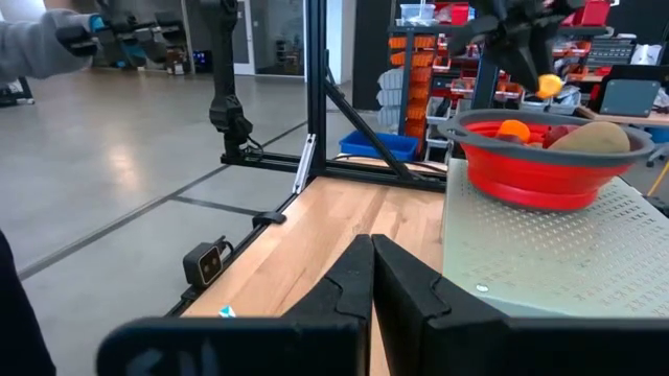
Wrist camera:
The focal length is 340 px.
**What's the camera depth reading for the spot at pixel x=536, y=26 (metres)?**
approximately 0.4 metres

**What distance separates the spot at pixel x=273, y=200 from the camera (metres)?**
approximately 2.6 metres

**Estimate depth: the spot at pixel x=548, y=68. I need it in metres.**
approximately 0.4 metres

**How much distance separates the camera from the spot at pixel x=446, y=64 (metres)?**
approximately 2.4 metres

